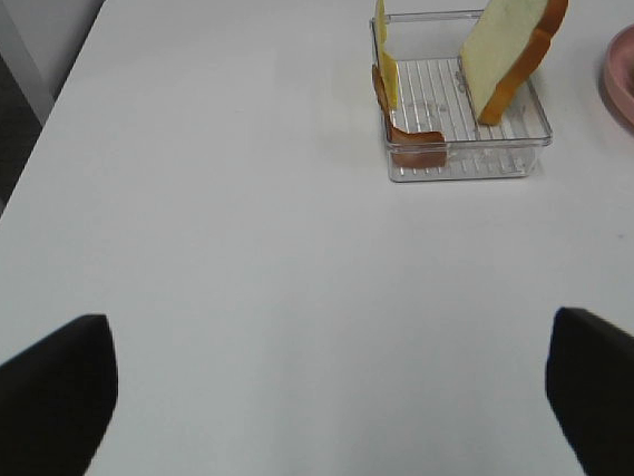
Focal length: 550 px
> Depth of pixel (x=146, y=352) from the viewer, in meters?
0.390 m.
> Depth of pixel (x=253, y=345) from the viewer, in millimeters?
Roughly 390 mm from the viewpoint.
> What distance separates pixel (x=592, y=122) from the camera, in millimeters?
Estimated at 511 mm.
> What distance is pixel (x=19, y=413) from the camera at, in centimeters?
It's about 8.9 cm away.
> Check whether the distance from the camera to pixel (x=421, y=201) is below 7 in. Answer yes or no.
No
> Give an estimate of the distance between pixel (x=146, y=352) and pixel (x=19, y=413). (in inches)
Around 12.4 in.
